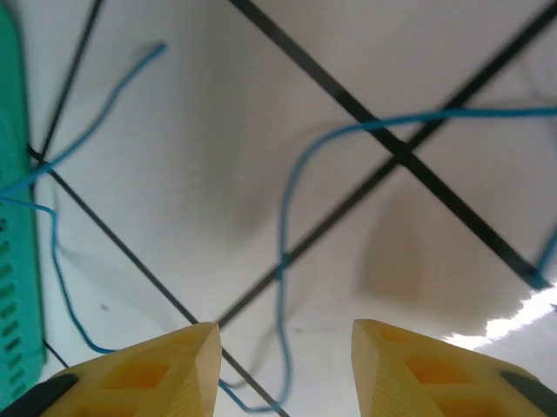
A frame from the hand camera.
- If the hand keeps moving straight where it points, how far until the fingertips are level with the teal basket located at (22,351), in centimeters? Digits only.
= 4.9
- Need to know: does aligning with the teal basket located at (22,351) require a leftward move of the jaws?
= Yes.
